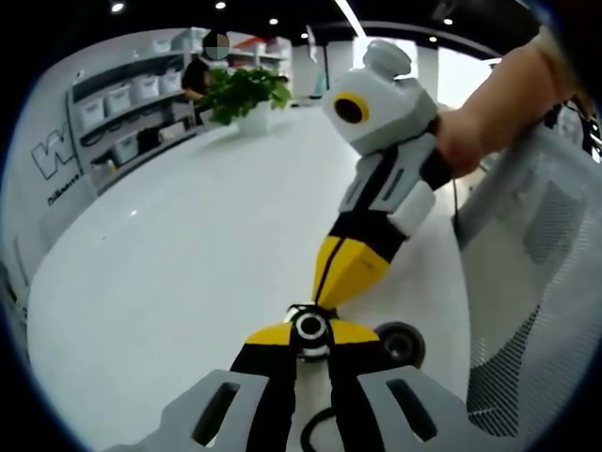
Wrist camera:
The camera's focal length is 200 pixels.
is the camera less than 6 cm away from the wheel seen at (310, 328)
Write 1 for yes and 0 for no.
0
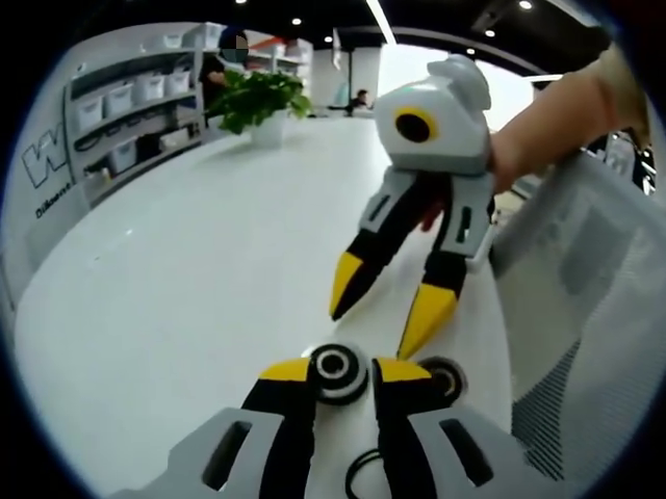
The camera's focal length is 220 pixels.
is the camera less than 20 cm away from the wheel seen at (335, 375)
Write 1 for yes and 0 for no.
1
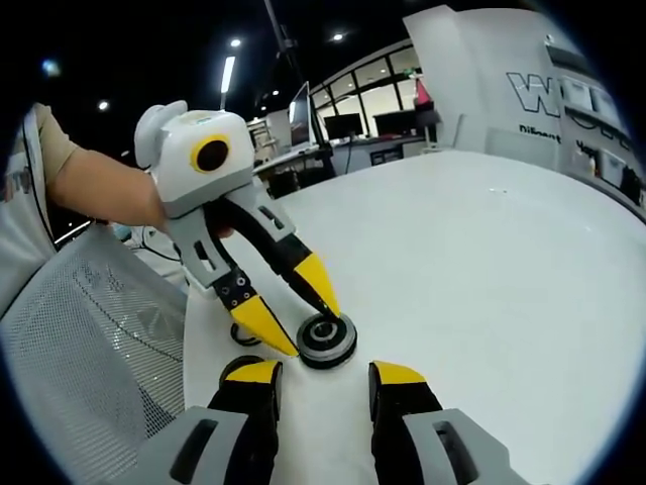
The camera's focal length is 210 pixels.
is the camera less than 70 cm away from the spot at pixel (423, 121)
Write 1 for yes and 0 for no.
0
